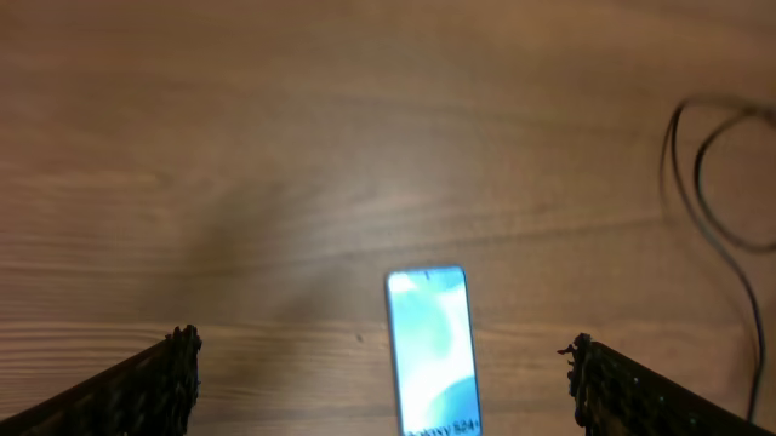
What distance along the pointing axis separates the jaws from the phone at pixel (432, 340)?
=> 20.1 centimetres
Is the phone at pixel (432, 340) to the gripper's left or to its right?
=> Right
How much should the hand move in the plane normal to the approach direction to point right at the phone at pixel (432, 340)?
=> Right by 4.0 centimetres, down by 18.4 centimetres
